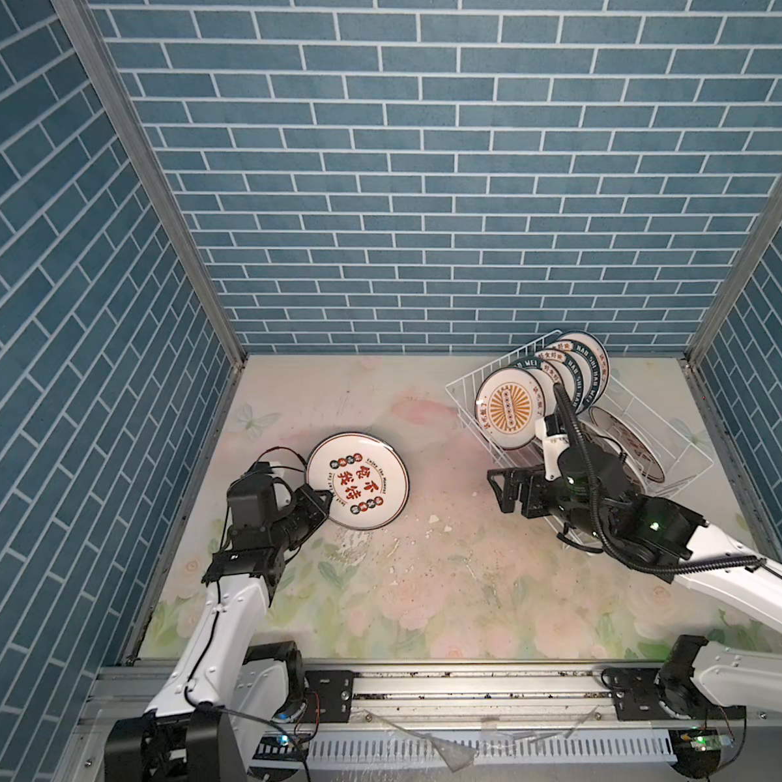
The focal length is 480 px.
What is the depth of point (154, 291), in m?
0.931
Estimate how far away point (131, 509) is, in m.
0.858
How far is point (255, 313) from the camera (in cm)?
116.6
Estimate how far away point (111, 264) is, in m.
0.807
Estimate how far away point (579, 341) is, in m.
1.068
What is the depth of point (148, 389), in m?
0.901
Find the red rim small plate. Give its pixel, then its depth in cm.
(602, 356), 103.0 cm
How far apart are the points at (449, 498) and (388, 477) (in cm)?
13.6
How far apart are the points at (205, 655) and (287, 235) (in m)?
0.807
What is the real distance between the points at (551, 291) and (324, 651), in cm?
86.9
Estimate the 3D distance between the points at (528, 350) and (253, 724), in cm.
83.9
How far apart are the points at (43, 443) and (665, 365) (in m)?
1.265
